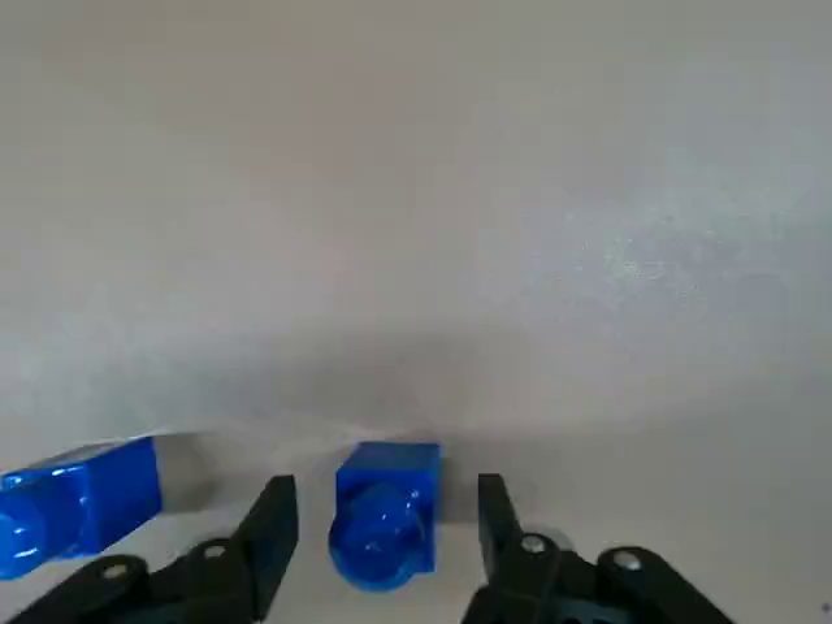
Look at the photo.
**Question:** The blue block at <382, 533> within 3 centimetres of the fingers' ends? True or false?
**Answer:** true

